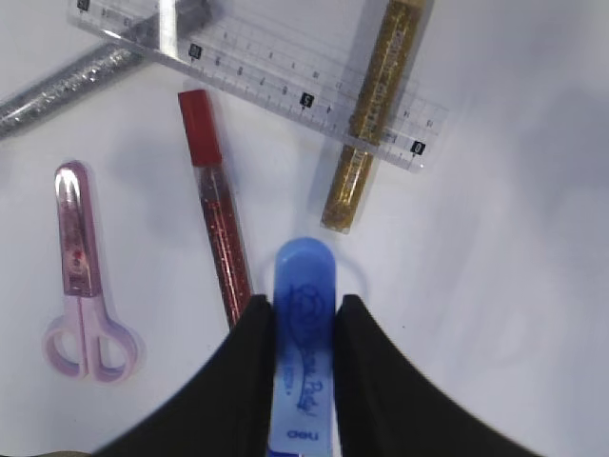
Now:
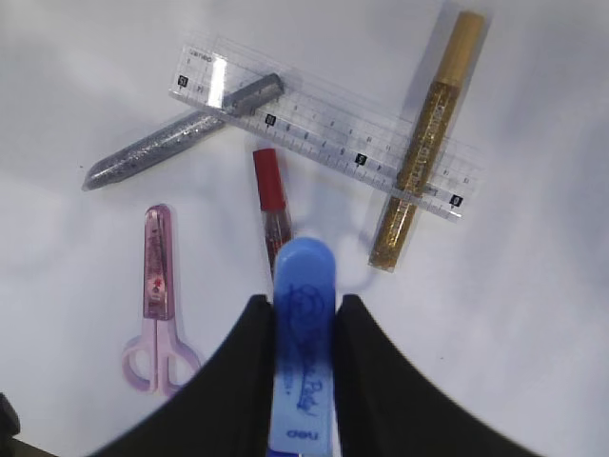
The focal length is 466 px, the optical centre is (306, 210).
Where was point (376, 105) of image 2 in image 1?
[323, 33]
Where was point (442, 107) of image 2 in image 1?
[400, 32]
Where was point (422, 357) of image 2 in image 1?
[382, 325]
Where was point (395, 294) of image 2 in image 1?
[351, 257]
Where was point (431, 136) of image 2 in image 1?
[389, 70]
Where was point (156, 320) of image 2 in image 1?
[80, 297]
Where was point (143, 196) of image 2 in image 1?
[49, 150]
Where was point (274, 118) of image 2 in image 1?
[200, 49]
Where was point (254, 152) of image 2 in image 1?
[180, 94]
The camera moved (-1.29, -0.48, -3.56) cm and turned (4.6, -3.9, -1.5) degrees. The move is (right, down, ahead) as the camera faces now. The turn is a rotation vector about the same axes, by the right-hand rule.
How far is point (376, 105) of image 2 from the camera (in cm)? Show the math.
In image 1: (323, 33)
Lens distortion: small
With the camera's turn undone = (323, 33) rotated by (-4.6, 3.9, 1.5) degrees = (358, 75)
Parallax in y = 75 - 105 = -30 px
Pixels from centre = 75 - 210 = -135 px
Depth = (focal length × move down - pixels from centre × move ahead) / parallax = (466 × (-0.48) - (-135) × (-3.56)) / (-30) = (-223.68 - 480.6) / (-30) = -704.28 / (-30) = 23.5 cm
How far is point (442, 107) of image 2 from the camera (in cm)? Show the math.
In image 1: (400, 32)
Lens distortion: small
With the camera's turn undone = (400, 32) rotated by (-4.6, 3.9, 1.5) degrees = (435, 74)
Parallax in y = 74 - 107 = -33 px
Pixels from centre = 74 - 210 = -136 px
Depth = (focal length × move down - pixels from centre × move ahead) / parallax = (466 × (-0.48) - (-136) × (-3.56)) / (-33) = (-223.68 - 484.16) / (-33) = -707.84 / (-33) = 21.4 cm
